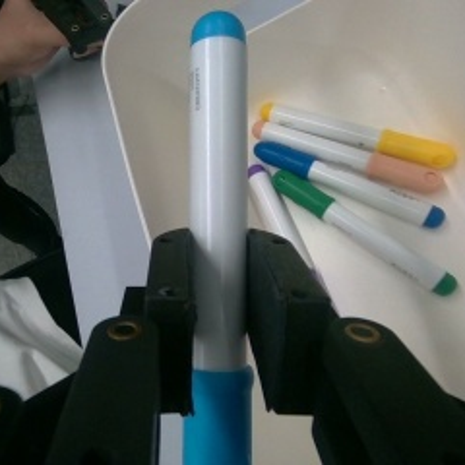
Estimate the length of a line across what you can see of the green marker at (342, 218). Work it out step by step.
True span ≈ 13.4 cm
Edges: (274, 174), (453, 290)
Apparent span = √((453 − 274)² + (290 − 174)²) = 213 px
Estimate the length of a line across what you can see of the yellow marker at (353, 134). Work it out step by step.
True span ≈ 13.2 cm
Edges: (263, 113), (455, 159)
Apparent span = √((455 − 263)² + (159 − 113)²) = 197 px
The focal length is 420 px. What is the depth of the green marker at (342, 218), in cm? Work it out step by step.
Depth = focal length × true span / apparent span = 420 × 13.4 / 213 = 26.4 cm
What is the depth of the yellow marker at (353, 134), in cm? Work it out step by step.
Depth = focal length × true span / apparent span = 420 × 13.2 / 197 = 28.1 cm
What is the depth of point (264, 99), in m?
0.320
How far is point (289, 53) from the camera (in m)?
0.285
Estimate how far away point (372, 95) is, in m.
0.306
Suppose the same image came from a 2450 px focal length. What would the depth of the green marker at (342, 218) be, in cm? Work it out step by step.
Depth = focal length × true span / apparent span = 2450 × 13.4 / 213 = 154.1 cm
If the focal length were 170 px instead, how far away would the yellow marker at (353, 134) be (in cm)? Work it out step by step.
Depth = focal length × true span / apparent span = 170 × 13.2 / 197 = 11.4 cm
